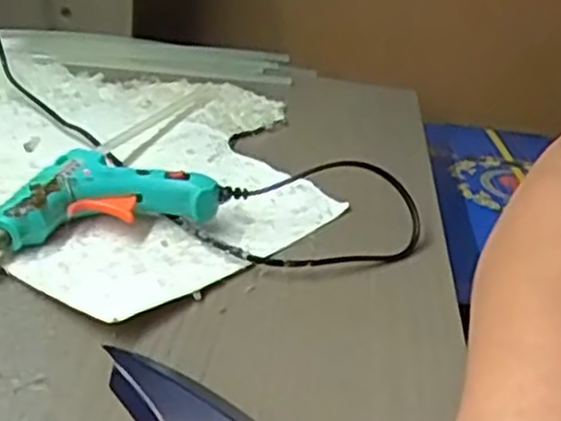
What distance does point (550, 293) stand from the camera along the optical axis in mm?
287

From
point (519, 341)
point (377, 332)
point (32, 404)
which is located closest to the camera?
point (519, 341)

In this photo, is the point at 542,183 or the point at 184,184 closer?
the point at 542,183

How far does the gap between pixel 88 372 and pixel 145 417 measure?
2.44 inches

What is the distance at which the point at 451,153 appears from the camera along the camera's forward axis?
824 mm

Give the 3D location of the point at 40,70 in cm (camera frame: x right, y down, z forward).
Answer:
(-21.9, -12.7, 69.0)

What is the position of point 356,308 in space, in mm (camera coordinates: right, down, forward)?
(41, 54, 418)

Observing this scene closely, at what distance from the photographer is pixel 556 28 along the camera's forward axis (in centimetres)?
106.2

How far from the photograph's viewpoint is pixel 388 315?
0.41 metres

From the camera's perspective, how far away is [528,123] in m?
1.06

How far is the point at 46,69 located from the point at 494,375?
0.56 meters

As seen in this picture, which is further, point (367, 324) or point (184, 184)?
point (184, 184)

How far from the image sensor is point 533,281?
300 mm

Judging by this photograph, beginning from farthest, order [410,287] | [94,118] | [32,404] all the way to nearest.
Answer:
[94,118] > [410,287] > [32,404]

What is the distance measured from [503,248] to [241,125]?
0.32 meters

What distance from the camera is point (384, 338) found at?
39.0 centimetres

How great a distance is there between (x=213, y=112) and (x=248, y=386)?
0.35m

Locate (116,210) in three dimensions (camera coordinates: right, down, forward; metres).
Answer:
(-0.094, 0.000, 0.438)

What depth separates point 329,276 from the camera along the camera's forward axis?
1.443ft

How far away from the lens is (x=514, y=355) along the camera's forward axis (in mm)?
266

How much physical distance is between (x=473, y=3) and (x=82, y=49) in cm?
55.1

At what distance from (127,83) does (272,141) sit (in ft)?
0.51

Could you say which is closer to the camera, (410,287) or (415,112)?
(410,287)
